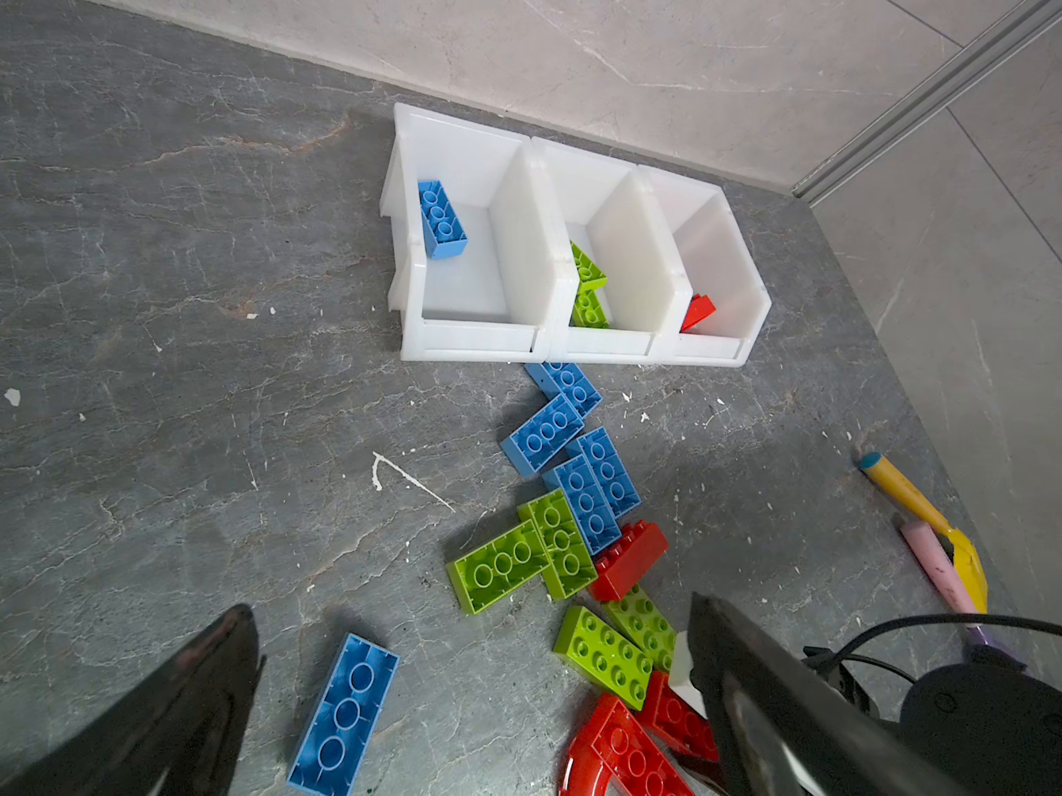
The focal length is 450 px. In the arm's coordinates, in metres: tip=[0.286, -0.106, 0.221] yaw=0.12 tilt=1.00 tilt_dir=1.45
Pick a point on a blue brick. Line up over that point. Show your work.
Blue brick: pixel (572, 473)
Going straight down, the gripper lands at: (357, 636)
Offset right in the image ≈ 0.148 m
Offset up in the image ≈ 0.102 m
Image right, in the arm's axes = (cos(yaw), sin(yaw)) = (cos(0.12), sin(0.12)) = (0.993, 0.120)
Image up, in the arm's axes = (-sin(yaw), cos(yaw)) = (-0.120, 0.993)
Move = offset right × image right + offset up × image up = 0.148 × (0.993, 0.120) + 0.102 × (-0.120, 0.993) = (0.135, 0.119) m
Goal = tip + move = (0.286, -0.106) + (0.135, 0.119) = (0.421, 0.013) m
Distance to move = √(0.135² + 0.119²) = 0.180 m
Already lined up (within 0.02 m)? 0.180 ≥ 0.02, so no
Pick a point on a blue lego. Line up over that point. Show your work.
Blue lego: pixel (329, 753)
Going straight down, the gripper lands at: (357, 636)
Offset right in the image ≈ -0.007 m
Offset up in the image ≈ -0.049 m
Image right, in the arm's axes = (cos(yaw), sin(yaw)) = (cos(0.12), sin(0.12)) = (0.993, 0.120)
Image up, in the arm's axes = (-sin(yaw), cos(yaw)) = (-0.120, 0.993)
Move = offset right × image right + offset up × image up = -0.007 × (0.993, 0.120) + (-0.049) × (-0.120, 0.993) = (-0.001, -0.049) m
Goal = tip + move = (0.286, -0.106) + (-0.001, -0.049) = (0.285, -0.155) m
Distance to move = √((-0.001)² + (-0.049)²) = 0.049 m
Already lined up (within 0.02 m)? 0.049 ≥ 0.02, so no
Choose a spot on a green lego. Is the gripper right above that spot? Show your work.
Green lego: pixel (595, 648)
Going straight down, the gripper lands at: (357, 636)
Offset right in the image ≈ 0.158 m
Offset up in the image ≈ -0.007 m
Image right, in the arm's axes = (cos(yaw), sin(yaw)) = (cos(0.12), sin(0.12)) = (0.993, 0.120)
Image up, in the arm's axes = (-sin(yaw), cos(yaw)) = (-0.120, 0.993)
Move = offset right × image right + offset up × image up = 0.158 × (0.993, 0.120) + (-0.007) × (-0.120, 0.993) = (0.158, 0.012) m
Goal = tip + move = (0.286, -0.106) + (0.158, 0.012) = (0.444, -0.094) m
Distance to move = √(0.158² + 0.012²) = 0.158 m
Lined up (within 0.02 m)? 0.158 ≥ 0.02, so no
